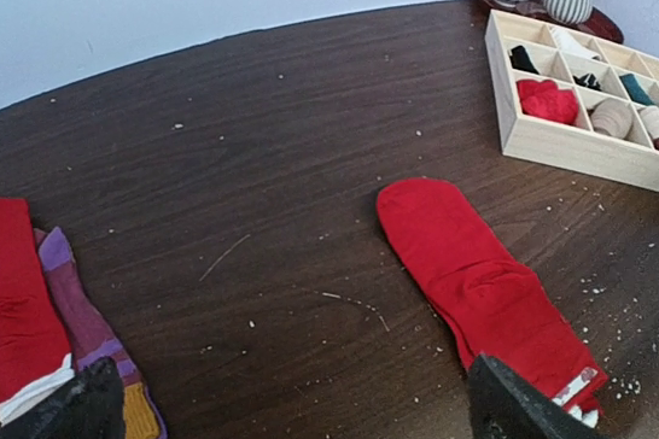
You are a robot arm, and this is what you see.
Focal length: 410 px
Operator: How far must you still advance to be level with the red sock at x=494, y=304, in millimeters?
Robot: 134 mm
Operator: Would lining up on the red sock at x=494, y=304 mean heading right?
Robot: Yes
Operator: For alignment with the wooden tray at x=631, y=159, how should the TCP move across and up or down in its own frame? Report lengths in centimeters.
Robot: Right 34.4 cm, down 3.1 cm
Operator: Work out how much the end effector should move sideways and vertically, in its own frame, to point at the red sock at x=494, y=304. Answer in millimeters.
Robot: Right 141 mm, down 105 mm
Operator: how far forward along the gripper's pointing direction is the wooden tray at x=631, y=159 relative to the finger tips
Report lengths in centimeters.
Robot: 23.8 cm
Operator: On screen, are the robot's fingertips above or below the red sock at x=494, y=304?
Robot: Below
